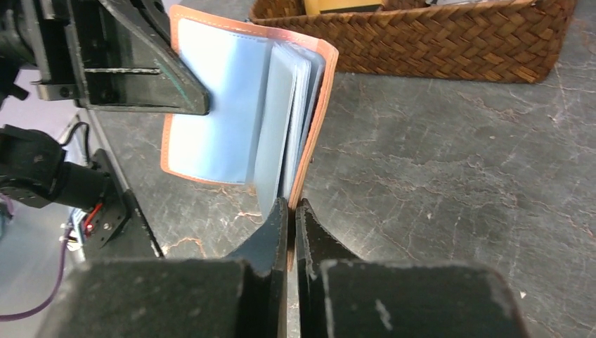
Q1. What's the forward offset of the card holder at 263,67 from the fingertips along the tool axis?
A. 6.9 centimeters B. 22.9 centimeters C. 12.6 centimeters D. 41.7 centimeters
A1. A

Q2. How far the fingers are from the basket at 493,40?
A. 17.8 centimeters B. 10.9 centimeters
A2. A

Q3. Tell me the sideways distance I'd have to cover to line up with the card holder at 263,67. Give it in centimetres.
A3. 1.7 centimeters left

